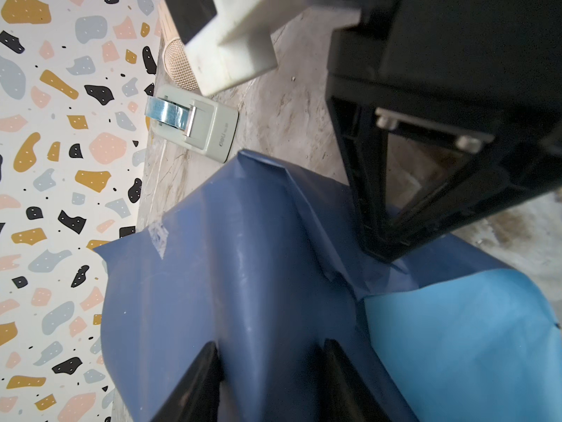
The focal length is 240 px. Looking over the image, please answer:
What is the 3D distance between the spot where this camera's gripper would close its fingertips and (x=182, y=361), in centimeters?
5.2

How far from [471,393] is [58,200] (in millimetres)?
586

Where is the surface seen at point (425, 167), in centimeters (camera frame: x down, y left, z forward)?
(-1.9, -7.0, 11.7)

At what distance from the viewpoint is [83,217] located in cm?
44.4

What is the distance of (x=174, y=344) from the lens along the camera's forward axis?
0.393ft

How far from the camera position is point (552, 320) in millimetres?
80

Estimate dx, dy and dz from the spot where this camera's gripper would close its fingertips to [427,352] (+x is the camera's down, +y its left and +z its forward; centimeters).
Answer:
(0.2, -6.7, 1.0)

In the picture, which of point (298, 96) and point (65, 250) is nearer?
point (298, 96)

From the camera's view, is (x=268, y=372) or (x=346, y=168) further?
(x=346, y=168)

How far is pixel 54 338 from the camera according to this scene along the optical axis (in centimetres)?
42.4

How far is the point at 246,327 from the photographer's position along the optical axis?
0.237ft

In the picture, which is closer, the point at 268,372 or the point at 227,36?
the point at 268,372

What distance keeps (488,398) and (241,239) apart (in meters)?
0.11

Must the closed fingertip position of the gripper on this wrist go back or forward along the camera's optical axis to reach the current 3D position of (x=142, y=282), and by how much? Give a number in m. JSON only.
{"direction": "forward", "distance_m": 0.068}

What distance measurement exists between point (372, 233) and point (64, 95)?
22.02 inches

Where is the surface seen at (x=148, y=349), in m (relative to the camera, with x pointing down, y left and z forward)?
(0.082, 0.084, 0.143)

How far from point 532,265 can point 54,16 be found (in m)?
0.65

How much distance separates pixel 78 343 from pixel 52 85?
1.484ft

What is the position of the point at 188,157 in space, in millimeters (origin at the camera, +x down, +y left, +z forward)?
(-66, 126, 319)

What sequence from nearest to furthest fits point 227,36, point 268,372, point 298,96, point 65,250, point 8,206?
point 268,372 < point 227,36 < point 298,96 < point 8,206 < point 65,250

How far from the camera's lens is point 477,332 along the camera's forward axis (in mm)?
91

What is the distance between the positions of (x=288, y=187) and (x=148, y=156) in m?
0.45

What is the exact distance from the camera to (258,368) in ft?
0.23

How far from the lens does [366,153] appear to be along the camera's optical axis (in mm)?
82

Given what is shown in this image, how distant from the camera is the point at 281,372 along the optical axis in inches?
2.80

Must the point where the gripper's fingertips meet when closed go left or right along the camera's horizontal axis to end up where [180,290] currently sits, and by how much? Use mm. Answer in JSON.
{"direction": "left", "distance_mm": 50}

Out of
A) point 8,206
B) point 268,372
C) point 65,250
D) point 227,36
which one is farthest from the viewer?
point 65,250
